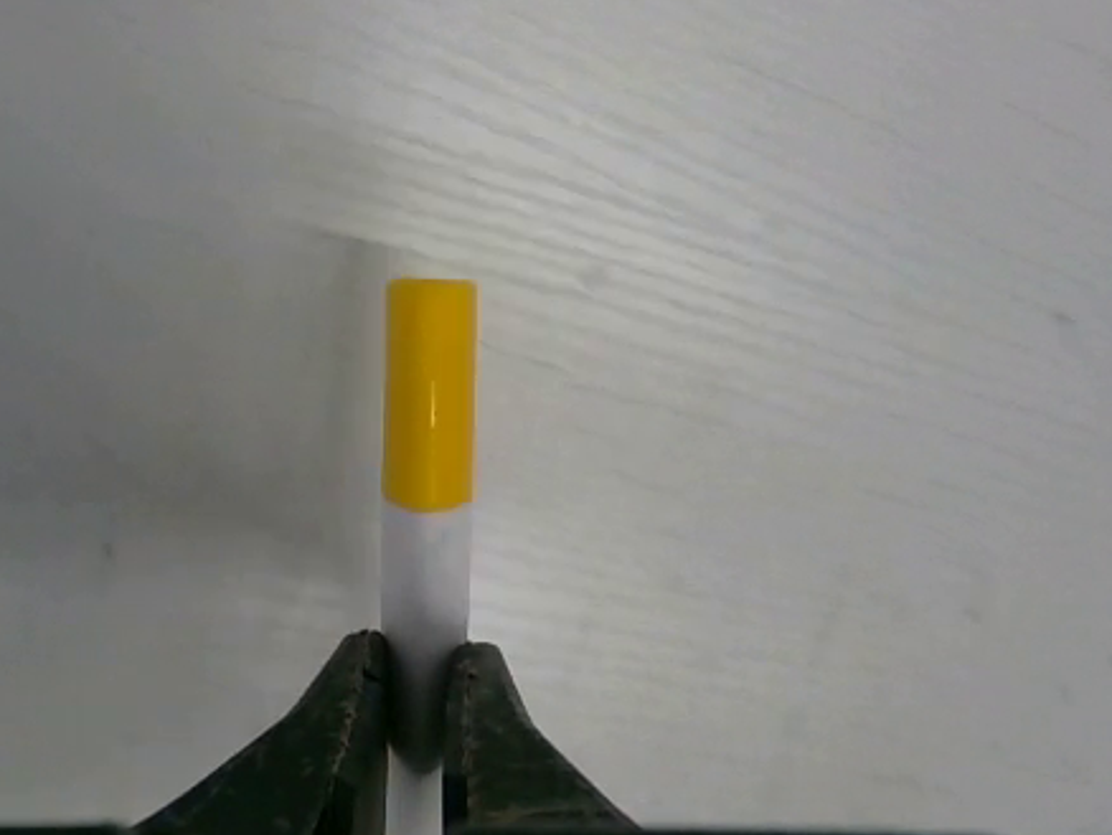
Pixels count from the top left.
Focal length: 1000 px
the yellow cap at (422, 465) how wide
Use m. 0.012 m.
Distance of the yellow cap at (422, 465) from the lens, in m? 0.134 m.
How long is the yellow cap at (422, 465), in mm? 30 mm.
